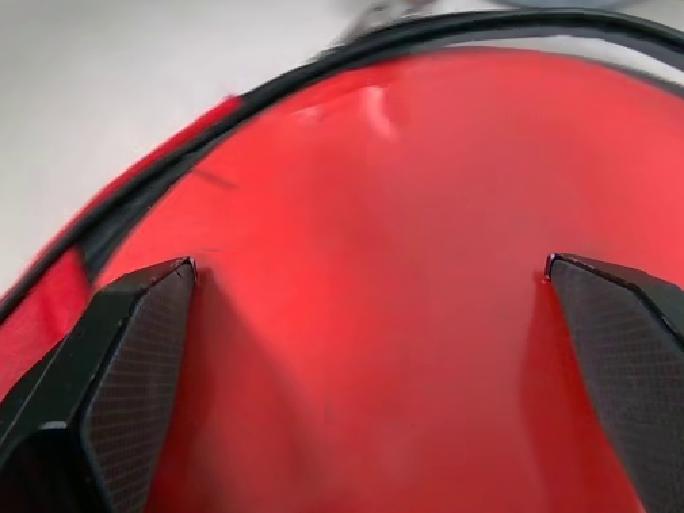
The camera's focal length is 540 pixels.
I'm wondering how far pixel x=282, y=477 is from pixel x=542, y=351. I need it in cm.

That's roughly 5.1cm.

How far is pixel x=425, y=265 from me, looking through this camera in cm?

Somewhere near 10.5cm.

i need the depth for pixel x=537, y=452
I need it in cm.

9.2cm from the camera.

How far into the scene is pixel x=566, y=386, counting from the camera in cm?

Looks like 9.7cm.

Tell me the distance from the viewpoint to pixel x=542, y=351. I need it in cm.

Maybe 10.0cm.

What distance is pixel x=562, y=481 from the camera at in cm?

I'd estimate 9.0cm.

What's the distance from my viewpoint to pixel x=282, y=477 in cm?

9.1cm.

